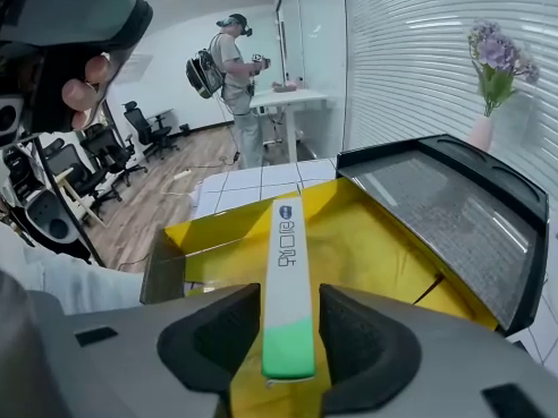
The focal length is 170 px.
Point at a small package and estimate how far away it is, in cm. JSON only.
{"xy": [289, 287], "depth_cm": 8.0}
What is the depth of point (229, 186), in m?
0.285
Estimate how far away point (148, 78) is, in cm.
251.3
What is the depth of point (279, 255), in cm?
9.5
